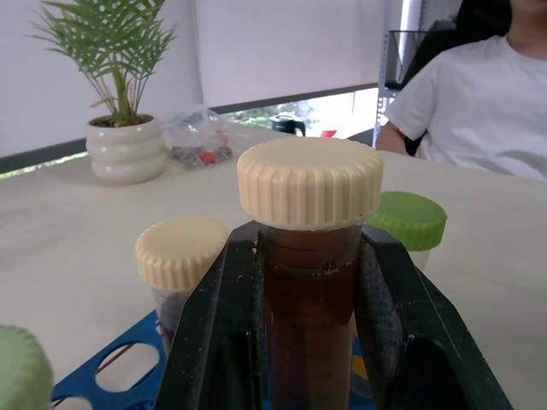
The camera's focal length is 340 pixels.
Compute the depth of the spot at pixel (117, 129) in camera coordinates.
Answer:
~428 mm
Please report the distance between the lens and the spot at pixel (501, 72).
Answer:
~735 mm
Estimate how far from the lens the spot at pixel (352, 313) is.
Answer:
~87 mm
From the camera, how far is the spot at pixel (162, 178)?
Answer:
~489 mm
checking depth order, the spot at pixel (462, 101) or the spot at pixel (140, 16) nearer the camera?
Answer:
the spot at pixel (140, 16)
